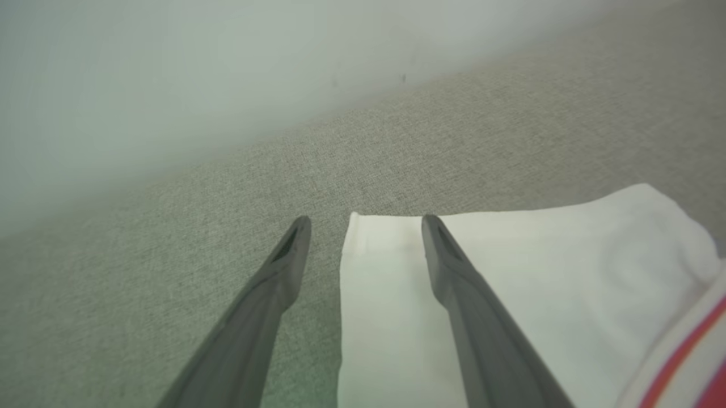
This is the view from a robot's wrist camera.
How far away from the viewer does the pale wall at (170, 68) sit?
24.8 centimeters

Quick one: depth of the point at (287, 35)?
27.1 centimeters

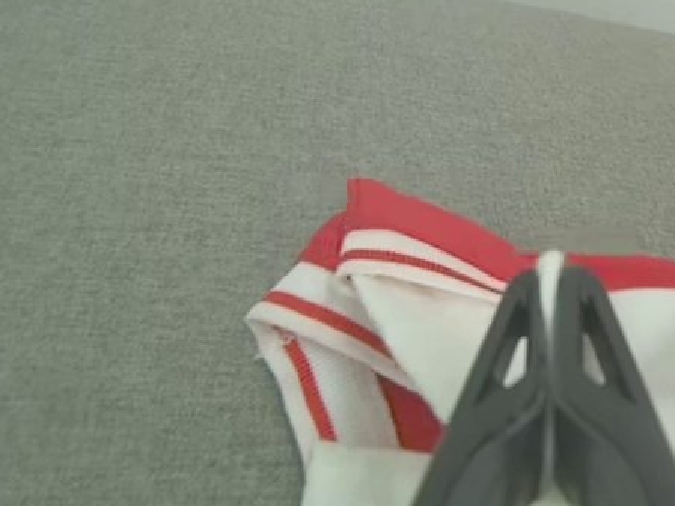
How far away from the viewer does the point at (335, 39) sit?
30.5 centimeters

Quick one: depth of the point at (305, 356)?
18.1 centimeters

